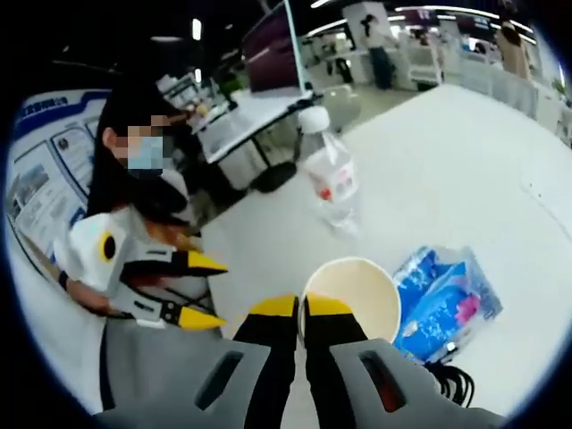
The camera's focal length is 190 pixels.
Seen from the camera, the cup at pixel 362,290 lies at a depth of 11.0 centimetres.
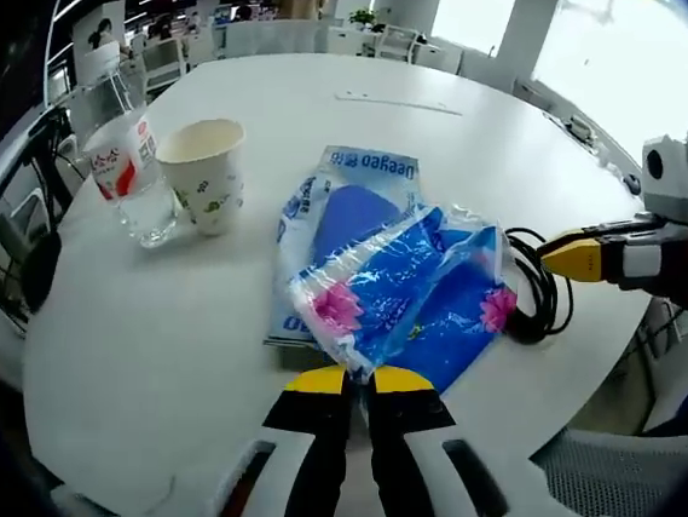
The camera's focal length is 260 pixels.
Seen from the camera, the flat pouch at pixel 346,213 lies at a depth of 21.6 centimetres.
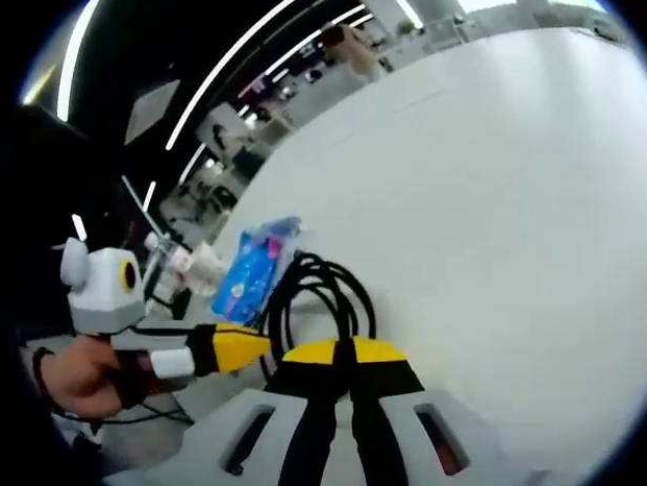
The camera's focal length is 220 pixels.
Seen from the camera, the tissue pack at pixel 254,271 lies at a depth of 29.0 centimetres.
